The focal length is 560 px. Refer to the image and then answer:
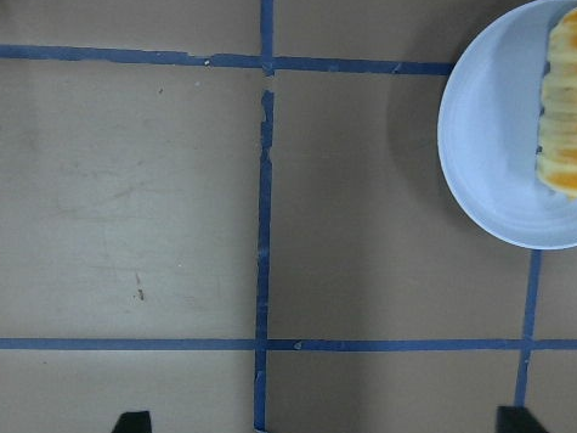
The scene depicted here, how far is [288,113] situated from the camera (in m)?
0.459

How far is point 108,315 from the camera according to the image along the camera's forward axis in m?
0.476

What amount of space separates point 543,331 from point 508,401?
74 mm

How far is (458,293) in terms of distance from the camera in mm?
502

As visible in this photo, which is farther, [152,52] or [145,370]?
[145,370]

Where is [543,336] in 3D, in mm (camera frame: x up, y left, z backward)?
(-109, -232, -517)

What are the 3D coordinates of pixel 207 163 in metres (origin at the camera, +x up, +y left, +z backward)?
(0.043, 0.067, -0.460)

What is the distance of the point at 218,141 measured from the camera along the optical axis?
45.7 cm

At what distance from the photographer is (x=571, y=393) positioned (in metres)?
0.530

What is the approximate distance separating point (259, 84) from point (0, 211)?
0.764 feet

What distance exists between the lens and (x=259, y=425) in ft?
1.665

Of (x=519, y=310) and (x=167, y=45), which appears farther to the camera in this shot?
(x=519, y=310)

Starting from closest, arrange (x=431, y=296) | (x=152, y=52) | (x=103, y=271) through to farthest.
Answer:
(x=152, y=52)
(x=103, y=271)
(x=431, y=296)

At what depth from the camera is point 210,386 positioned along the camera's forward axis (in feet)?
1.628

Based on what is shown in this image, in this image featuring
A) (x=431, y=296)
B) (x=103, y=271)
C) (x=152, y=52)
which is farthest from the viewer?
(x=431, y=296)

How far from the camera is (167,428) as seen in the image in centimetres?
50.0

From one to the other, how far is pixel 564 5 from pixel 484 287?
23.8 cm

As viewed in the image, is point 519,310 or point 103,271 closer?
point 103,271

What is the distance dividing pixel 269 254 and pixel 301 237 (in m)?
0.031

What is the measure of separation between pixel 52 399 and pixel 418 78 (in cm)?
41.4

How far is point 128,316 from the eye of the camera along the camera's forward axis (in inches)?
18.81

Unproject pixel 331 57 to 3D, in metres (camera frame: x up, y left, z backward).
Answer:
(0.127, -0.034, -0.454)

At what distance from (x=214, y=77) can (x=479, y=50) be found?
21.0 centimetres
